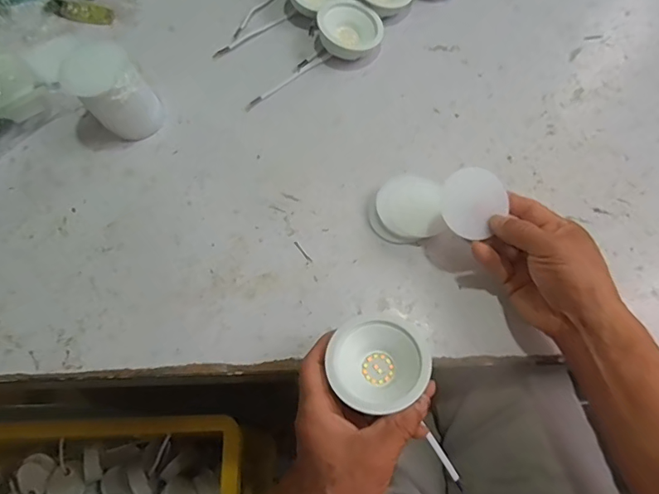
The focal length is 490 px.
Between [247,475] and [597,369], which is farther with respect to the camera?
[247,475]

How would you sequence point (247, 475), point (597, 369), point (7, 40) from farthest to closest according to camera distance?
1. point (247, 475)
2. point (7, 40)
3. point (597, 369)

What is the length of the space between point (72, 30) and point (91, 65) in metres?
0.154

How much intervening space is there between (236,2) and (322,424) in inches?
19.31

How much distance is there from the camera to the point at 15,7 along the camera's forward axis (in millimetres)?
557

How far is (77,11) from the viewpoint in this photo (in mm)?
572

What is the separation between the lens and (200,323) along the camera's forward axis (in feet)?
1.410

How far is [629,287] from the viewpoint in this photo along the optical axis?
0.424 metres

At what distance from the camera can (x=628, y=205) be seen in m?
0.452

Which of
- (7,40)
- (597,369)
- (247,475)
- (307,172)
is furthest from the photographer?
(247,475)

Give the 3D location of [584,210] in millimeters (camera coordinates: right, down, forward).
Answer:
(238, -34, 455)

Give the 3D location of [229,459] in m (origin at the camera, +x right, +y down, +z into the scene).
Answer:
(-0.142, 0.301, 0.691)

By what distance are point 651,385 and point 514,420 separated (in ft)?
0.445

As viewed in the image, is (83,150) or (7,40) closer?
(83,150)

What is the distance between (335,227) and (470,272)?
0.422 ft

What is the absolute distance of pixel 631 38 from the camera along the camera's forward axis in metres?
0.531

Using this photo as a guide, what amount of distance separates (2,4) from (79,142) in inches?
8.10

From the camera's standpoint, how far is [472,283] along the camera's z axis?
0.431 metres

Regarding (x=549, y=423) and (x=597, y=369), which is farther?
(x=549, y=423)

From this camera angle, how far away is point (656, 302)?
1.367ft

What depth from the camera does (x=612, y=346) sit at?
0.338 m

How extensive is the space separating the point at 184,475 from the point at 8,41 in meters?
0.696

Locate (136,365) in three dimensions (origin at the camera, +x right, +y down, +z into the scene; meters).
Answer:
(-0.165, 0.101, 0.416)
